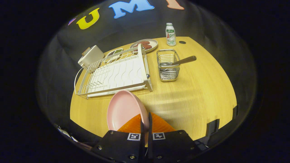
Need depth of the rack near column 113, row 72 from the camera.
In this image, the depth of the rack near column 113, row 72 is roughly 15.4 in.
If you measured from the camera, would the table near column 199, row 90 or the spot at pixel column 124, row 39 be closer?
In this photo, of the table near column 199, row 90 and the spot at pixel column 124, row 39, the one closer to the camera is the table near column 199, row 90.
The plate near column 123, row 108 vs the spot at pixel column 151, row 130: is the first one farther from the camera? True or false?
True
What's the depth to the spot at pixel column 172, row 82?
The spot at pixel column 172, row 82 has a depth from the camera of 11.1 in.
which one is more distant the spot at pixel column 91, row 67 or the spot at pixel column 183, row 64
Of the spot at pixel column 91, row 67 and the spot at pixel column 183, row 64, the one with the larger depth is the spot at pixel column 91, row 67.
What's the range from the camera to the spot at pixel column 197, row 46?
Seen from the camera, the spot at pixel column 197, row 46 lies at a depth of 14.7 in.
